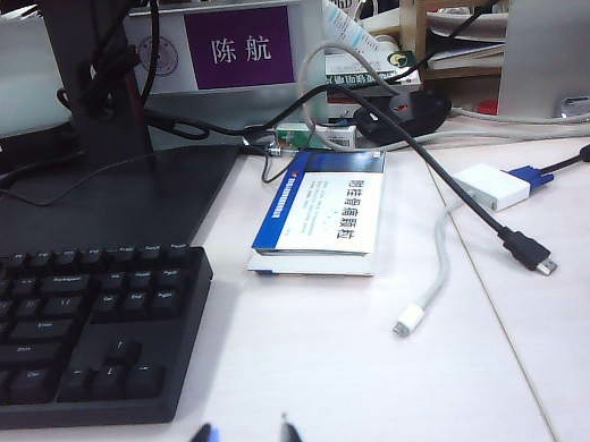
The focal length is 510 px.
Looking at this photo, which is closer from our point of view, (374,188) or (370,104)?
(374,188)

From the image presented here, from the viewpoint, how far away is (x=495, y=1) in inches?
23.22

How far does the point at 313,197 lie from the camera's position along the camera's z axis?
464 millimetres

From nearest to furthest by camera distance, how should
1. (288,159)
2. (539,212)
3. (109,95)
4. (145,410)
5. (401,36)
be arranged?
(145,410), (539,212), (109,95), (288,159), (401,36)

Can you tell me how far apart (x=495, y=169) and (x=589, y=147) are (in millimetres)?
109

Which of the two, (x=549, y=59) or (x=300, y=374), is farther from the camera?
(x=549, y=59)

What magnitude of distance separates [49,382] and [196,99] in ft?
1.321

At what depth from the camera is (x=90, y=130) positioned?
0.552m

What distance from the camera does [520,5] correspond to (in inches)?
21.72

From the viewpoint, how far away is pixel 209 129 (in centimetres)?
61.8

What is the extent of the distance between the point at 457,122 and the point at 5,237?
51.5cm

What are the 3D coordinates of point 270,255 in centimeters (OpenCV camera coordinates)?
(-1.9, 2.7, 40.6)

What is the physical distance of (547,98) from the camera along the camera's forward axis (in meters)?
0.605

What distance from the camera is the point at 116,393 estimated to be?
11.38 inches

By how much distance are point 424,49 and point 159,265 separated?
459mm

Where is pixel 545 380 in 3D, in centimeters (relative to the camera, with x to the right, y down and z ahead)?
(14.5, 9.2, 29.6)

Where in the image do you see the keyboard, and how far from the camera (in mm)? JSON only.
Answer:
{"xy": [51, 330], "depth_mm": 325}

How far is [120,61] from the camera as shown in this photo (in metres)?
0.507
